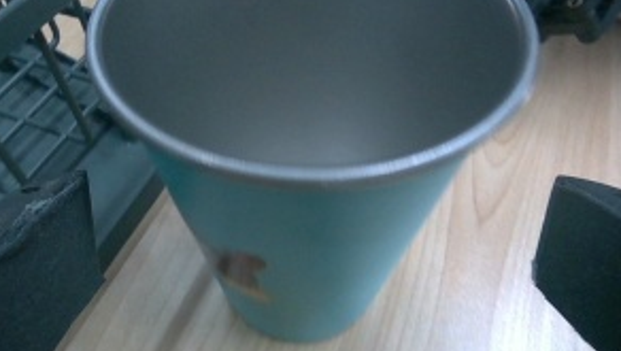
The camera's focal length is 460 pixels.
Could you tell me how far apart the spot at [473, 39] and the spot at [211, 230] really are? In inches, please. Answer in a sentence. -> As the crow flies, the spot at [473, 39] to the spot at [211, 230] is 3 inches.
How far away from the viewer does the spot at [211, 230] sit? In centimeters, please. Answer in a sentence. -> From where the picture was taken, the spot at [211, 230] is about 10 centimeters away.
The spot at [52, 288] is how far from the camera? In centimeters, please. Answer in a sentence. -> The camera sees the spot at [52, 288] at a depth of 7 centimeters.
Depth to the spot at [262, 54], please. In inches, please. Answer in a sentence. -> In camera coordinates, the spot at [262, 54] has a depth of 5 inches.
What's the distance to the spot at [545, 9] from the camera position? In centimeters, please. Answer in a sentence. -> The camera sees the spot at [545, 9] at a depth of 20 centimeters.
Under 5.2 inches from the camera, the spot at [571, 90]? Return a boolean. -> False
